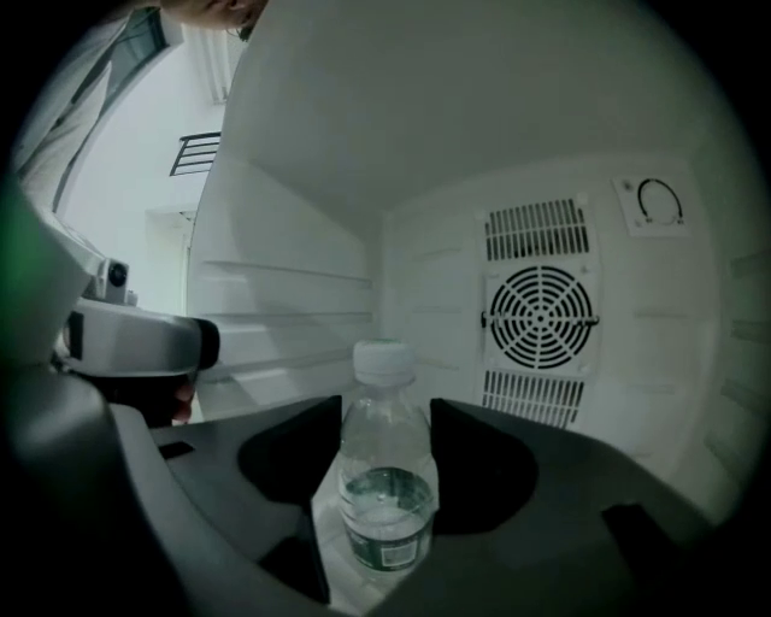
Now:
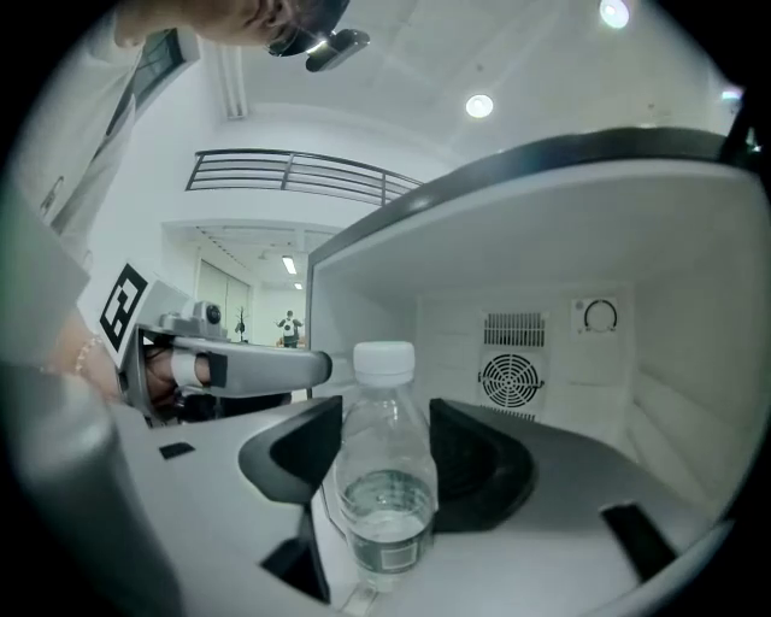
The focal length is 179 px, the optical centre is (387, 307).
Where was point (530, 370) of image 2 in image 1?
[577, 291]
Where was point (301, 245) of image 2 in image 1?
hidden
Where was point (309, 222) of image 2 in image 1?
hidden
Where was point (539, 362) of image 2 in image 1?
[589, 275]
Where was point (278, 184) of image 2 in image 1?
hidden
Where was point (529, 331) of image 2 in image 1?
[561, 230]
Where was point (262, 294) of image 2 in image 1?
hidden
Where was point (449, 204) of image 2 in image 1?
moved
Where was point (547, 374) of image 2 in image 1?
[600, 299]
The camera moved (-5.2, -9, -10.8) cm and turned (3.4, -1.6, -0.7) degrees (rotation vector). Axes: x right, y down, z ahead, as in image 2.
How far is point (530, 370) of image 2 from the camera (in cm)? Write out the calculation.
Match in image 1: (577, 291)
Lens distortion: too large to triangulate
Estimated depth ≈ 20.2 cm
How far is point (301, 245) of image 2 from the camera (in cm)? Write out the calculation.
Match in image 1: hidden, so can't triangulate
Estimated depth ≈ 298.8 cm
